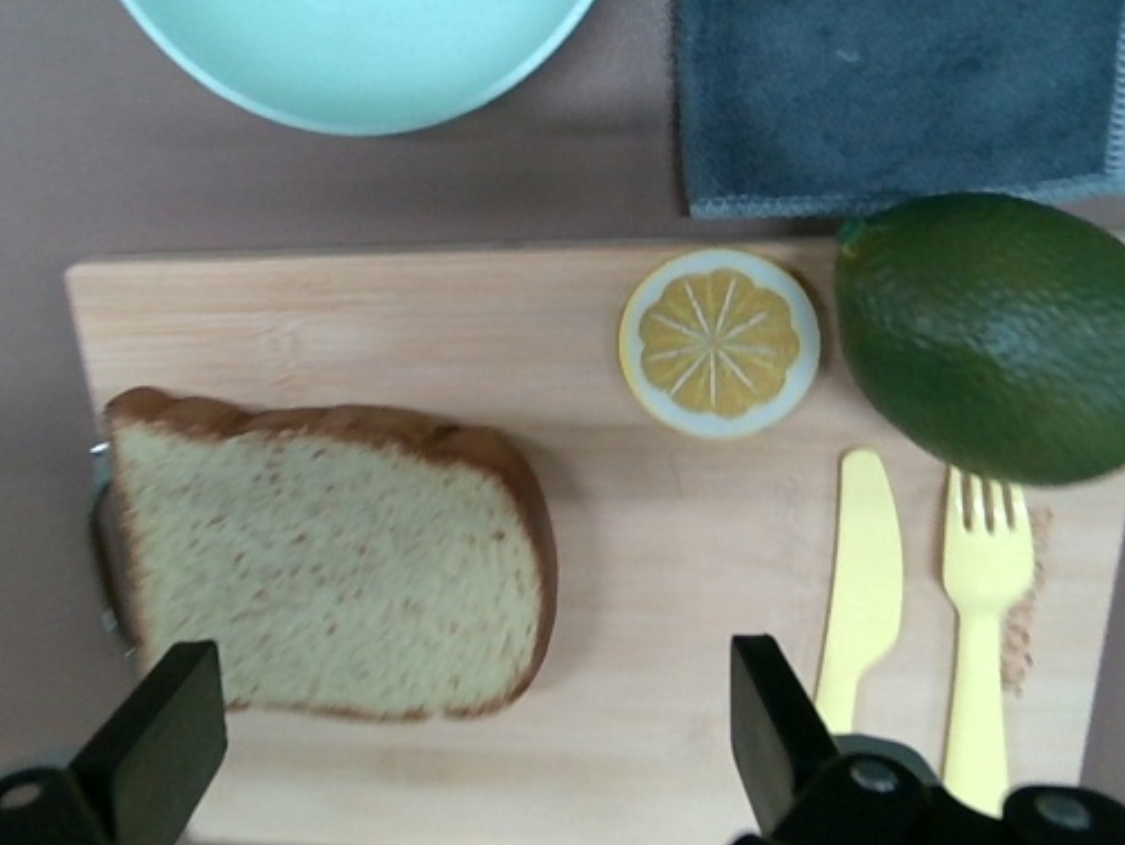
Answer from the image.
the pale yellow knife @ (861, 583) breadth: 0.022 meters.
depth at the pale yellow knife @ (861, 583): 0.275 meters.
